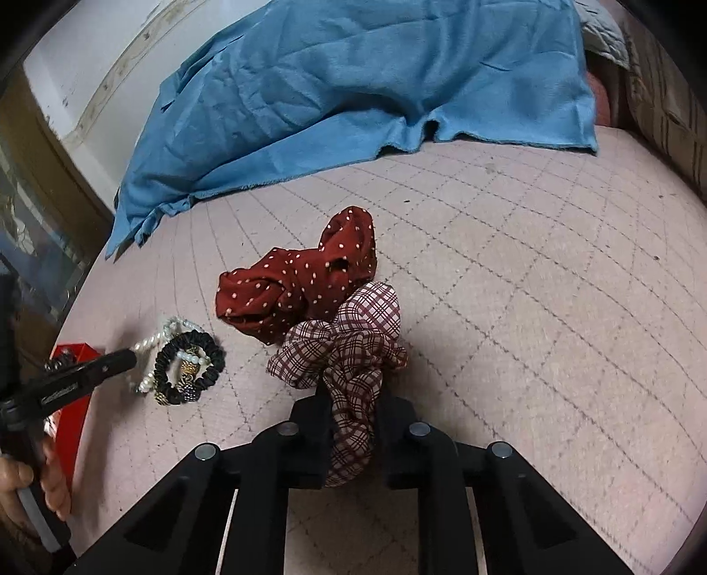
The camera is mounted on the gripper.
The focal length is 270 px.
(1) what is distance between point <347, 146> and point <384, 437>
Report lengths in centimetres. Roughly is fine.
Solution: 34 cm
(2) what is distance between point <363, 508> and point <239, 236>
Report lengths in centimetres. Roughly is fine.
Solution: 27 cm
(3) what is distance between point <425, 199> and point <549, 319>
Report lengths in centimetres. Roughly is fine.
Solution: 14 cm
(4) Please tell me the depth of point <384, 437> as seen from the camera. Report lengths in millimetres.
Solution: 74 mm
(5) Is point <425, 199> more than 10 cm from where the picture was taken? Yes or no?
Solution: yes
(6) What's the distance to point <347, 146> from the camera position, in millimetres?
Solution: 305 mm
